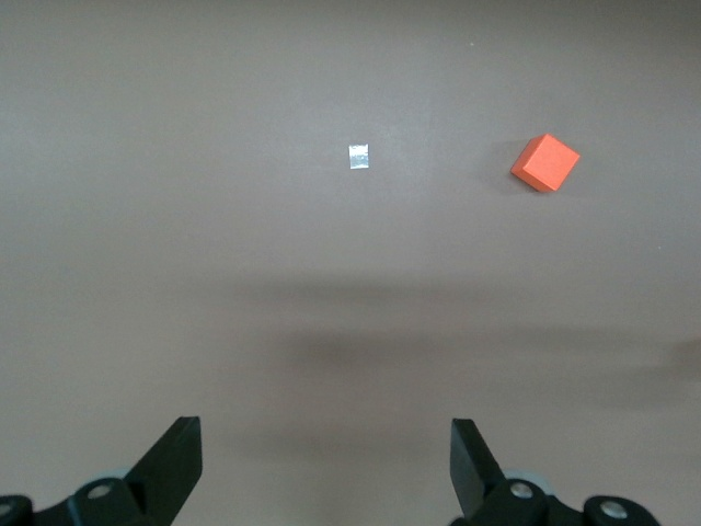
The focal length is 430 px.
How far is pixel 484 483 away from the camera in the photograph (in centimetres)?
11.4

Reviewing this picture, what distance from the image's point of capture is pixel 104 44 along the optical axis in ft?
1.768

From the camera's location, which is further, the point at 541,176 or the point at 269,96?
the point at 269,96

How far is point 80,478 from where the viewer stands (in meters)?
0.642

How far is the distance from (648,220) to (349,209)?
15.39 inches

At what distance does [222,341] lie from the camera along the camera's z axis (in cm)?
59.8

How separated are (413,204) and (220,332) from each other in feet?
1.049

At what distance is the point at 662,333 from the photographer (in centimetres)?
57.2

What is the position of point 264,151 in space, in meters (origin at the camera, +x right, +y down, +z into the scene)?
(-0.117, -0.151, 0.554)

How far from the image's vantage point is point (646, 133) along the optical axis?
532mm

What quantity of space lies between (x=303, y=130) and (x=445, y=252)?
244 mm

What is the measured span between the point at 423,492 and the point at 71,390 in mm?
540

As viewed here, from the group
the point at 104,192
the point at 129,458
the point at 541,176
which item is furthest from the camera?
the point at 129,458

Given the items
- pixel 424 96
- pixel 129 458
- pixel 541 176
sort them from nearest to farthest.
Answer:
pixel 541 176
pixel 424 96
pixel 129 458

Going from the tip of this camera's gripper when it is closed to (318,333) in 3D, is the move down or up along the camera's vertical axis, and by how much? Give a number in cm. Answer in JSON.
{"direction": "down", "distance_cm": 2.9}

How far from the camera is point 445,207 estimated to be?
1.827 ft

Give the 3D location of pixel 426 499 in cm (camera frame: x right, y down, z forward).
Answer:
(10.8, 34.3, 62.5)

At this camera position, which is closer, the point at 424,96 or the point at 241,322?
the point at 424,96

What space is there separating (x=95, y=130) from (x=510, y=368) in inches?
25.47

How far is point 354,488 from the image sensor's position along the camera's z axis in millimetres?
627

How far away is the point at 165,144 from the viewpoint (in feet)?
1.826

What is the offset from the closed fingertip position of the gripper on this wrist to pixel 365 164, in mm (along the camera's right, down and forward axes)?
(25, -196, 387)

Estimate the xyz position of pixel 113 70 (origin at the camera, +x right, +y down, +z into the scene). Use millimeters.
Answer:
(-311, -255, 544)

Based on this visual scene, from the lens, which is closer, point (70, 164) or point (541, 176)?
point (541, 176)

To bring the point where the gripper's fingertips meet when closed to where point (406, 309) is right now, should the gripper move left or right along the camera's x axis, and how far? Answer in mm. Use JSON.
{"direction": "right", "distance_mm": 83}

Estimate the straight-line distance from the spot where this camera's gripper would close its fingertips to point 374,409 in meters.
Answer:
0.465

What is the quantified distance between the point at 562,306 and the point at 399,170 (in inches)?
11.29
